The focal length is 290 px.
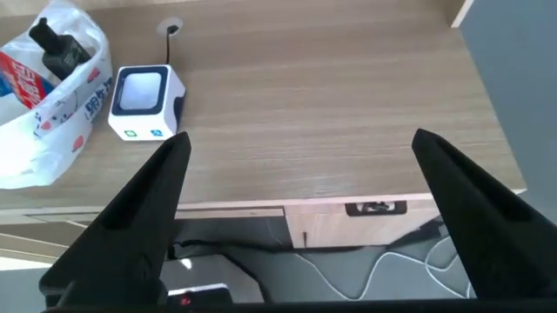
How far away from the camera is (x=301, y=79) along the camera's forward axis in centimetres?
50.3

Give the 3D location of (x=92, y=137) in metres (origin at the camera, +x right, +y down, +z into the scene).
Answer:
(-0.309, -0.030, 0.471)

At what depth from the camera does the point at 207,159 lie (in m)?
0.44

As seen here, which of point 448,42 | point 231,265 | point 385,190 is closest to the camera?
point 385,190

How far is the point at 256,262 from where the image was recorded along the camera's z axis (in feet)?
3.38

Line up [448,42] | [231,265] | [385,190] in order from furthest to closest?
[231,265] > [448,42] > [385,190]

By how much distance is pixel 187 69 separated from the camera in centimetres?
52.8

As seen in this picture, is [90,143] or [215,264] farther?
[215,264]

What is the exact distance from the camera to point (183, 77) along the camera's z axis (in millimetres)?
519

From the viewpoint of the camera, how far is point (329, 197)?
1.335 feet

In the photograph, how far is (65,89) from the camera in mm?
432

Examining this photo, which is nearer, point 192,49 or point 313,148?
point 313,148

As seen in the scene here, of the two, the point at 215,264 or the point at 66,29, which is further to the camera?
the point at 215,264

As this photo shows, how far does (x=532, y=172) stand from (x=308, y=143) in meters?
1.23

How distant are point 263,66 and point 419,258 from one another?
960 mm

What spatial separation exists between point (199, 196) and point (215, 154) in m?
0.07

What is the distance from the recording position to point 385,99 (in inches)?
18.79

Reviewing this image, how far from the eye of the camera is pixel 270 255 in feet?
3.46

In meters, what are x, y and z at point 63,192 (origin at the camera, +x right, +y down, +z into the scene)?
(-0.325, 0.056, 0.428)

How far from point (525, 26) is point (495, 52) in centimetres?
28.8

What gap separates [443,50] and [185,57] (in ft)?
1.58

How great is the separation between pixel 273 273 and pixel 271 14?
2.805ft

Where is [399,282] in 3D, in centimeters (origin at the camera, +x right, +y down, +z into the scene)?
(44.9, 46.4, 103.7)
